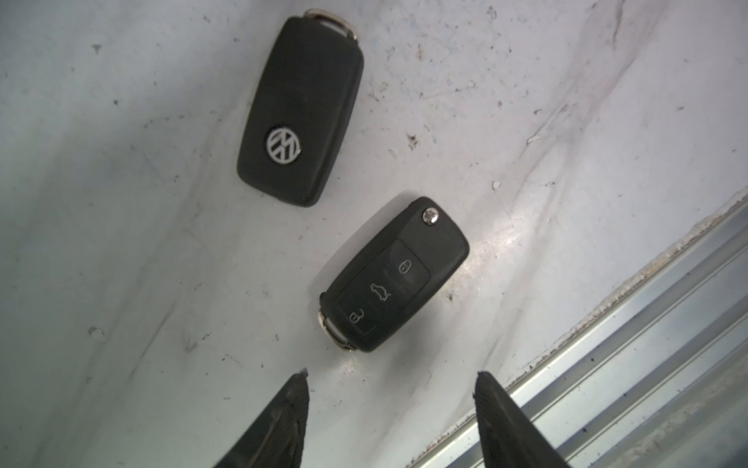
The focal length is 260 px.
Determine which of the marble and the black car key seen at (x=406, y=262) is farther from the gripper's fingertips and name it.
marble
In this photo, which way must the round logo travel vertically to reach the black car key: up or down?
down
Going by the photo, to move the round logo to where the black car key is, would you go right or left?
right
